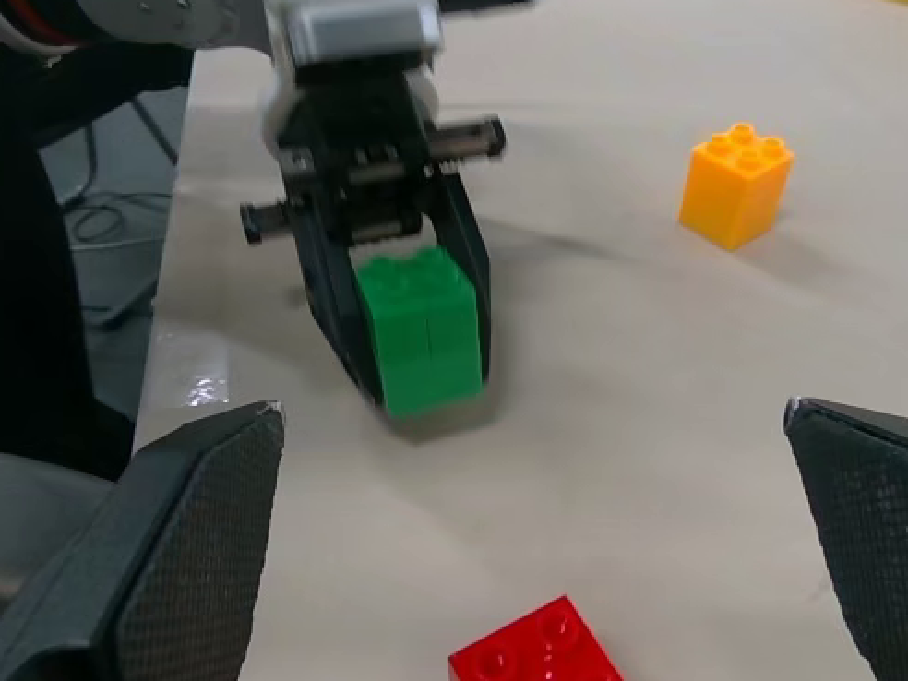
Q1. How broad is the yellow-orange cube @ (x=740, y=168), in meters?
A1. 0.041

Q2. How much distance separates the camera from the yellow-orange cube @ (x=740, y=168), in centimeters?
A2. 28.8

